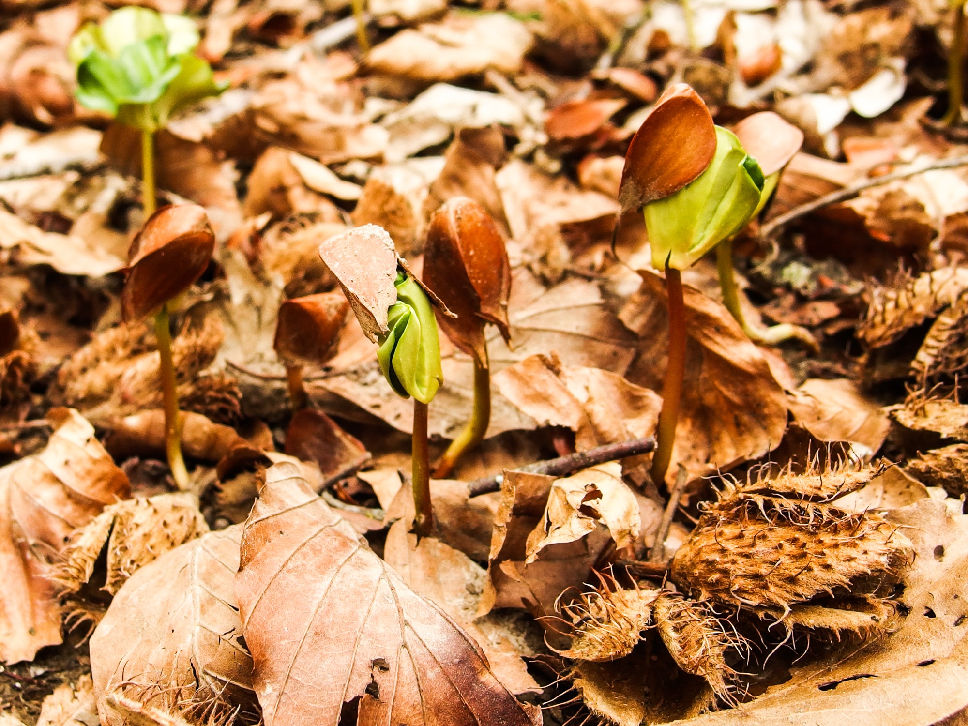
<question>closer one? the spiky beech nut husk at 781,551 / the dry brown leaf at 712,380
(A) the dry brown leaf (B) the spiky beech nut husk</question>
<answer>B</answer>
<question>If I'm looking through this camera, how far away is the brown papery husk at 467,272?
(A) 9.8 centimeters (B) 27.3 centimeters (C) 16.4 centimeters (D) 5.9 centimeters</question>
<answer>A</answer>
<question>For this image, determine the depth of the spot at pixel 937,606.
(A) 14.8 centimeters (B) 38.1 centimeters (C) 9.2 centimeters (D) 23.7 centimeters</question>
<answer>C</answer>
